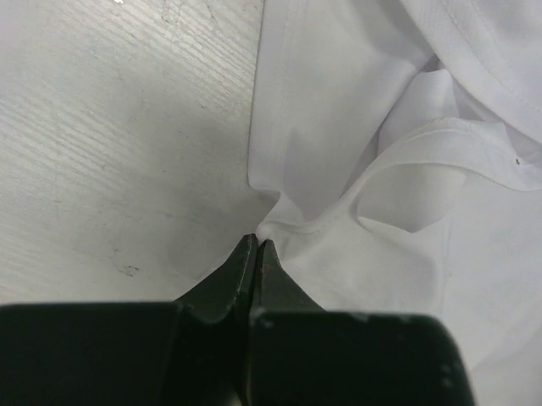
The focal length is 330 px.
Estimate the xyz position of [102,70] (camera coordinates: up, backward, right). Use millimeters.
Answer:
(54, -132, -66)

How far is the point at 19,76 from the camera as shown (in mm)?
125

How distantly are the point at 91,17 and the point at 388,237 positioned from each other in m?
0.17

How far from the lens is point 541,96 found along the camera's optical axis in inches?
6.74

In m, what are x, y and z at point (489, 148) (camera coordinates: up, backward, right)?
(0.029, -0.164, 0.110)

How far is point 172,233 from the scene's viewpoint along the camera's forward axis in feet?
0.54

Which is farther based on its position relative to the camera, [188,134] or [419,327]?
[188,134]

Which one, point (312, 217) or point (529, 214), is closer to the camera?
point (312, 217)

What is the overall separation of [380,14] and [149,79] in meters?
0.11

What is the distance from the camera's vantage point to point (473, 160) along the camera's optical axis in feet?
0.52

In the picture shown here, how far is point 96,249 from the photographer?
15.5 centimetres

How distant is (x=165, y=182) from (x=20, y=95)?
0.06m

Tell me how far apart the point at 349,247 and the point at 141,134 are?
121mm

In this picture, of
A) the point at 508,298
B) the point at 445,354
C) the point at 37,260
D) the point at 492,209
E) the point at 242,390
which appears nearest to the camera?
the point at 445,354

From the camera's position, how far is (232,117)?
152 millimetres

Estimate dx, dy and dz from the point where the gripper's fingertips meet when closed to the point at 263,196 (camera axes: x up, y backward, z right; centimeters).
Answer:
(2.2, -2.0, 0.2)

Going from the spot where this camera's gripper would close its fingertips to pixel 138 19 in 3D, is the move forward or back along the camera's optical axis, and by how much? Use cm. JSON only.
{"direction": "back", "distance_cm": 2.0}

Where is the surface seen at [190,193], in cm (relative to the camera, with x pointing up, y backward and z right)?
(0.6, -15.9, -3.8)

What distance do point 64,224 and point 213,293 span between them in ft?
0.33

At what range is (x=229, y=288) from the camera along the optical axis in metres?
0.09

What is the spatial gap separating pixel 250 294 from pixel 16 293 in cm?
13.2

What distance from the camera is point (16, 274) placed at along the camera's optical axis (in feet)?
0.49

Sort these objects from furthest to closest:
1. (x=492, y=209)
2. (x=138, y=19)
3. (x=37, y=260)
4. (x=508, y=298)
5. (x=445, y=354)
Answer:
(x=508, y=298), (x=492, y=209), (x=37, y=260), (x=138, y=19), (x=445, y=354)

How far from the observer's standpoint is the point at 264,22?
0.465 ft

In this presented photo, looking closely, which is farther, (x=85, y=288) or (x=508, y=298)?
(x=508, y=298)

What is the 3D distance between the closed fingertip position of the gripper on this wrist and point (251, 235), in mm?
6

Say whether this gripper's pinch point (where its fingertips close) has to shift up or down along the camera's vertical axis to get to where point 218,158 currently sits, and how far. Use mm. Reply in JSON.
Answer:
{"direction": "up", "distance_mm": 40}
